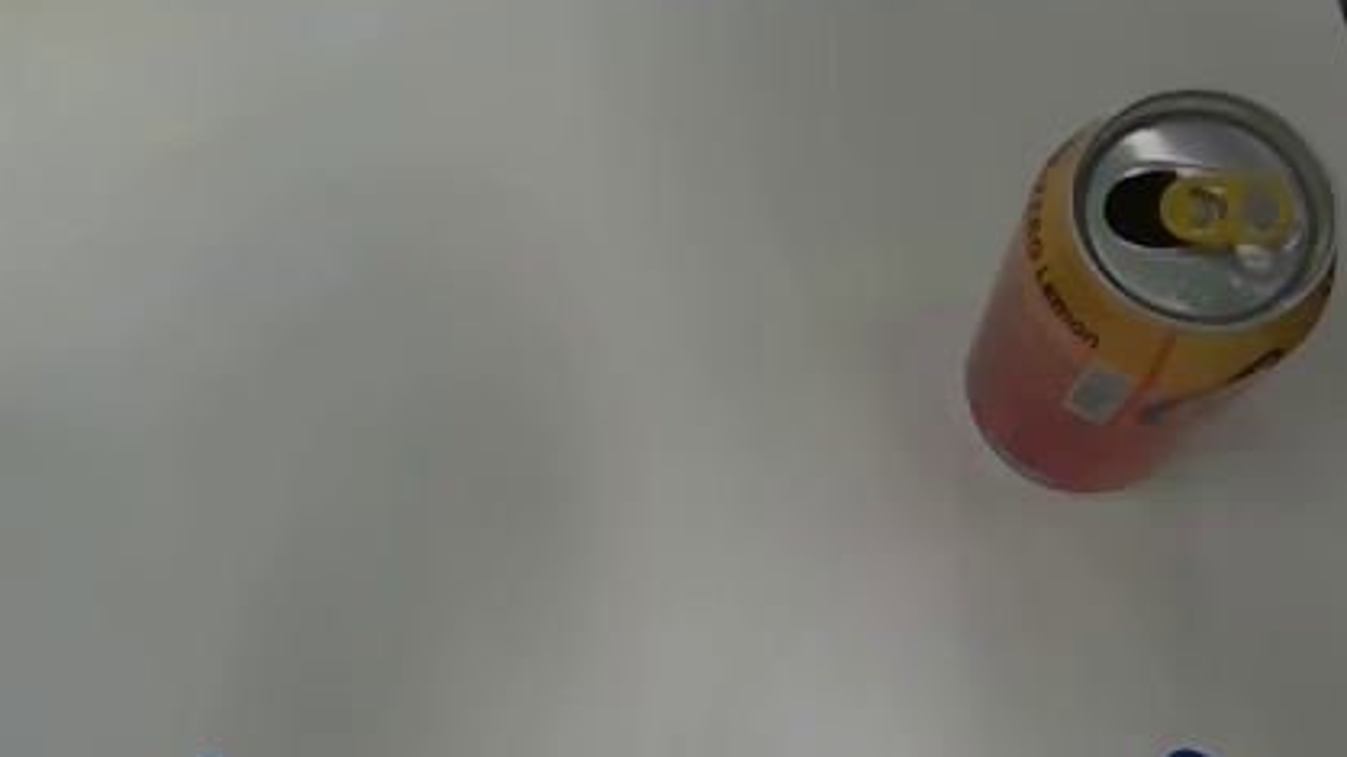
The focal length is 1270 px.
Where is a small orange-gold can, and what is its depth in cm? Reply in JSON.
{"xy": [1152, 297], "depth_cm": 25.6}
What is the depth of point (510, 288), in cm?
39.9
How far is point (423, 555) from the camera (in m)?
0.376
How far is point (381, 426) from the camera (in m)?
0.389
